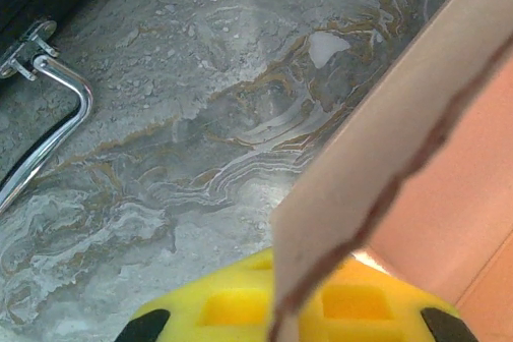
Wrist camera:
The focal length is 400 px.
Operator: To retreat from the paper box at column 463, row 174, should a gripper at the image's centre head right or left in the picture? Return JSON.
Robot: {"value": "left"}
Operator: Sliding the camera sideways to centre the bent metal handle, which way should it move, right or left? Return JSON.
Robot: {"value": "left"}
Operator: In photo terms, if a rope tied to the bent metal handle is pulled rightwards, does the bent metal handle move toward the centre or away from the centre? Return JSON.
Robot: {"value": "toward the centre"}
